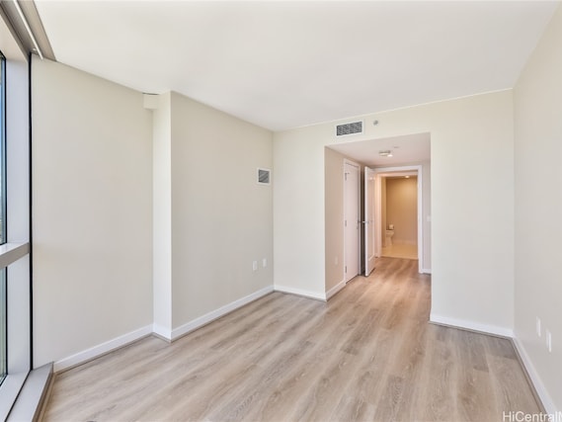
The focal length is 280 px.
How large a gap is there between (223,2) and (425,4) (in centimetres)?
113

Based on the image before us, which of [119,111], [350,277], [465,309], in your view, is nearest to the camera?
[119,111]

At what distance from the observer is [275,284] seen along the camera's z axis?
14.3ft

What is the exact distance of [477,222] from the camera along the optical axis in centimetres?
299

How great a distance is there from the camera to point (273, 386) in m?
2.06

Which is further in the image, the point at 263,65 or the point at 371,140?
the point at 371,140

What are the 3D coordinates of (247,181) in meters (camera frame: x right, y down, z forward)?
(-0.46, -0.40, 3.77)

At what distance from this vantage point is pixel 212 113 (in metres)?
3.21

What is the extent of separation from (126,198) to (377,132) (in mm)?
2913

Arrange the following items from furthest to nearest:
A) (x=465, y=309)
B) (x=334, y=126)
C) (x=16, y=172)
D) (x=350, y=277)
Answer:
(x=350, y=277) > (x=334, y=126) > (x=465, y=309) > (x=16, y=172)

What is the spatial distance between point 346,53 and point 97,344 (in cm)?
315

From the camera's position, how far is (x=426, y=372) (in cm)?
228

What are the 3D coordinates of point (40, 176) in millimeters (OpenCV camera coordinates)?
(-1820, -262, 2036)

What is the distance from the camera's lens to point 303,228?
13.4 ft

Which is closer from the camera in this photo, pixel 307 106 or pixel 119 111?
pixel 119 111

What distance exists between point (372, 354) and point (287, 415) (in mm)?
1082

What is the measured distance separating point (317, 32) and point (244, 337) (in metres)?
2.69

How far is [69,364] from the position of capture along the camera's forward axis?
2172 millimetres

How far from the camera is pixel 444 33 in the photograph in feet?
6.21

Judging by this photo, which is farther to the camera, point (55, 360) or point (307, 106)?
point (307, 106)

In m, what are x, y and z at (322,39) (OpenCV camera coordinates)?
(0.28, -1.17, 1.92)

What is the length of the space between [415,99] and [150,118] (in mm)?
2789

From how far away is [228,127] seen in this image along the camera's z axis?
11.3 ft
